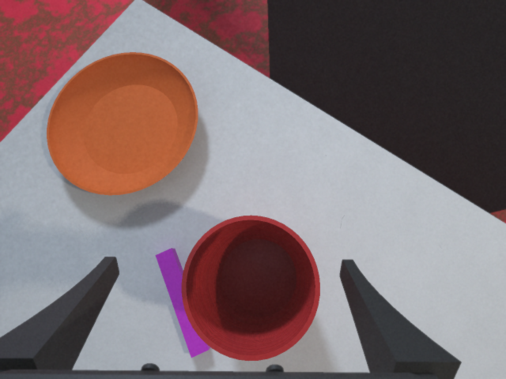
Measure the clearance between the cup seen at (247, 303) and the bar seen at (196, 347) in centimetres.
3.0 cm
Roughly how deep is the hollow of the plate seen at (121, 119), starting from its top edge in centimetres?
2.2 cm
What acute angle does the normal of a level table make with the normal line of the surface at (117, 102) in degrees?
0 deg
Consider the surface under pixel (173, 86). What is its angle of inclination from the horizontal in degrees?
33 deg
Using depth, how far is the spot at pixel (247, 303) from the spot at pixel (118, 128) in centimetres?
25.9 cm
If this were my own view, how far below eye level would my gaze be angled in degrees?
76 deg
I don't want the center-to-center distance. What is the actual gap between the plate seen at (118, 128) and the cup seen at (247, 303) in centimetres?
10.2 cm
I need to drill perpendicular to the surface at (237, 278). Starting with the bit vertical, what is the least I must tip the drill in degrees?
0 deg
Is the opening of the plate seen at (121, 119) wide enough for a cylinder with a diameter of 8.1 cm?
yes
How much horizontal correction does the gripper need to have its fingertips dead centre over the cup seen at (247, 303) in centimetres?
1.3 cm
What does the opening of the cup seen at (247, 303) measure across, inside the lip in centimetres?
8.8 cm
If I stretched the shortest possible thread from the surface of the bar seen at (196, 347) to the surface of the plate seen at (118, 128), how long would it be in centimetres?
7.1 cm
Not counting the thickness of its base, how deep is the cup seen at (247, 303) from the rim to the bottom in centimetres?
11.4 cm
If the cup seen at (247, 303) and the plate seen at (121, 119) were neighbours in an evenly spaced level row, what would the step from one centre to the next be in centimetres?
23.7 cm
